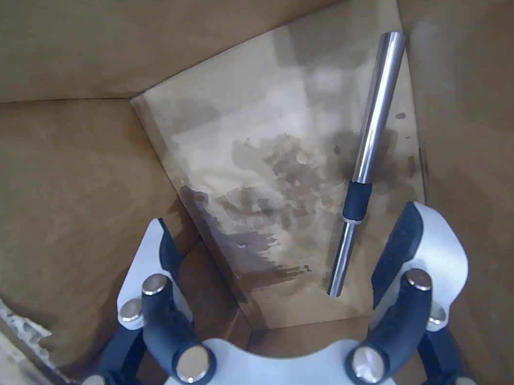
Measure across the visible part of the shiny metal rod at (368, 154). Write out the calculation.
Actual size ≈ 22.8 cm
Edge pixels: (337, 296), (395, 31)
Size in pixels = √((395 - 337)² + (296 - 31)²) = 271 px
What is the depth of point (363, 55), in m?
0.164
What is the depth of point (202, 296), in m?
0.227
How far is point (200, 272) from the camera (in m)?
0.233
